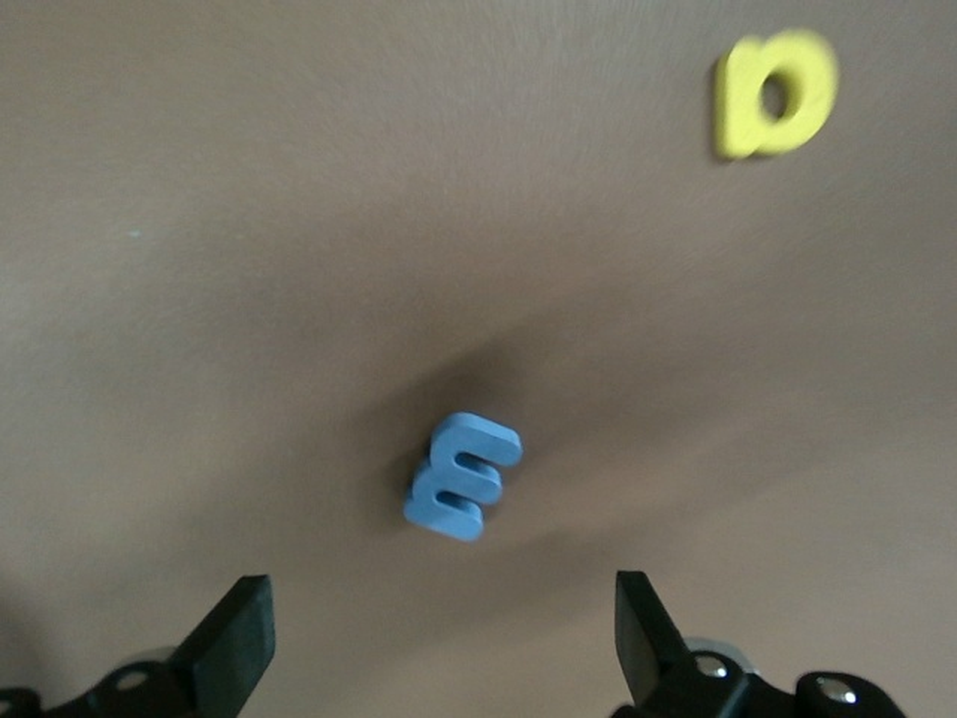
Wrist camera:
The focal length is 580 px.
TCP delta to the yellow letter at (772, 97) = right 81 mm; up 129 mm; back 13 mm
